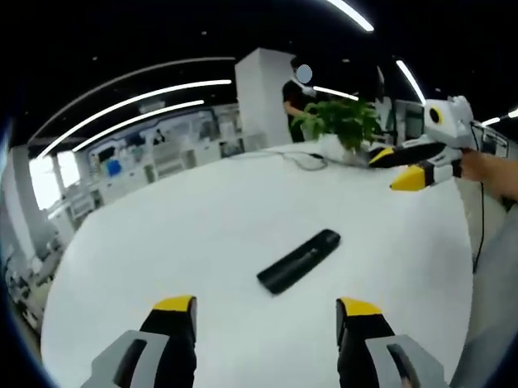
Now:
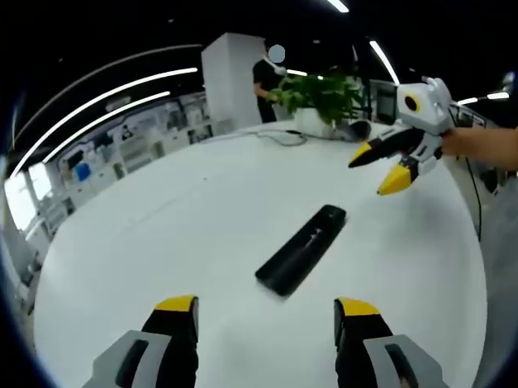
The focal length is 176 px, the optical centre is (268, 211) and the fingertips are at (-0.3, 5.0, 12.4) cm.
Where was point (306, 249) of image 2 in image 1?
[300, 262]
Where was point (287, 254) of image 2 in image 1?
[285, 264]
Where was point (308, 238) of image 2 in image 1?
[303, 254]
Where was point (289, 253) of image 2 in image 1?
[287, 264]
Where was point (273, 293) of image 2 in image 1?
[269, 292]
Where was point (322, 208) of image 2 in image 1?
[322, 231]
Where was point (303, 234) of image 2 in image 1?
[301, 251]
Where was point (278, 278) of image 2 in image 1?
[276, 282]
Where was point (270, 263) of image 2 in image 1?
[270, 269]
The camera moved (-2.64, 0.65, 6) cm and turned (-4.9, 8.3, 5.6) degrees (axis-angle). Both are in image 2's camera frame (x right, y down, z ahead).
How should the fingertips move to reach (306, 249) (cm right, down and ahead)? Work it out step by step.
Match in image 1: (300, 262)
Lens distortion: small
Corrected for the turn = (300, 262) rotated by (4.9, -8.3, -5.6) degrees = (278, 243)
Shift in x = 278 - 306 = -28 px
Pixels from centre = 278 - 268 = 10 px
Depth = (focal length * move right - pixels from centre * move ahead) / shift = (176 * (-2.64) - 10 * 6) / (-28) = (-464.64 - 60) / (-28) = -524.64 / (-28) = 18.7 cm
Right of the camera = (x - centre x) * depth / focal length = (306 - 268) * 18.7 / 176 = 4.0 cm
Down from the camera = (y - centre y) * depth / focal length = (249 - 211) * 18.7 / 176 = 4.0 cm
Offset = (right, down, depth) - fingertips = (4.0, 4.0, 18.7) - (-0.3, 5.0, 12.4) = (4.3, -1.0, 6.3) cm
Is that point where the fingertips would close? no
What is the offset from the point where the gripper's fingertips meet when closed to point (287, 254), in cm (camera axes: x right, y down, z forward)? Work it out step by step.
Match in image 1: (285, 264)
Lens distortion: small
Corrected for the turn = (285, 264) rotated by (4.9, -8.3, -5.6) degrees = (264, 247)
Shift in x = 264 - 287 = -23 px
Pixels from centre = 264 - 268 = -4 px
Depth = (focal length * move right - pixels from centre * move ahead) / shift = (176 * (-2.64) - (-4) * 6) / (-23) = (-464.64 - (-24)) / (-23) = -440.64 / (-23) = 19.2 cm
Right of the camera = (x - centre x) * depth / focal length = (287 - 268) * 19.2 / 176 = 2.1 cm
Down from the camera = (y - centre y) * depth / focal length = (254 - 211) * 19.2 / 176 = 4.7 cm
Offset = (right, down, depth) - fingertips = (2.1, 4.7, 19.2) - (-0.3, 5.0, 12.4) = (2.4, -0.3, 6.8) cm
Is that point where the fingertips would close? no
